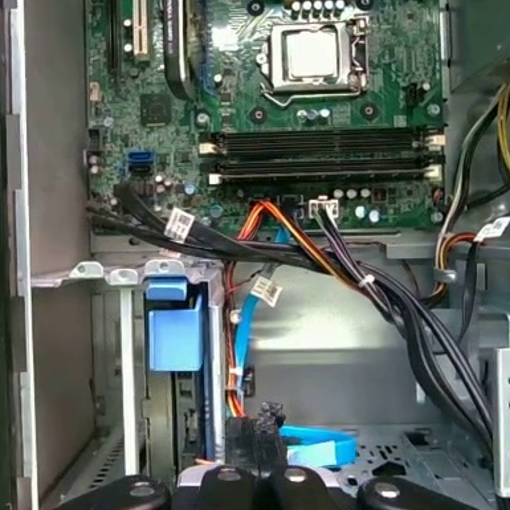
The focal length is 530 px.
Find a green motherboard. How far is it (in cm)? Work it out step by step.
Pixel: (265, 41)
Edge pixels: (89, 71), (440, 67)
Apparent size = √((440 - 89)² + (71 - 67)²) = 351 px
Real size ≈ 24.2 cm
Distance from the camera = focal length · real size / apparent size = 530 · 24.2 / 351 = 36.5 cm
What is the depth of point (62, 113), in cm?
32.0
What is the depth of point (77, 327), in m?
0.344
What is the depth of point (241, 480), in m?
0.112
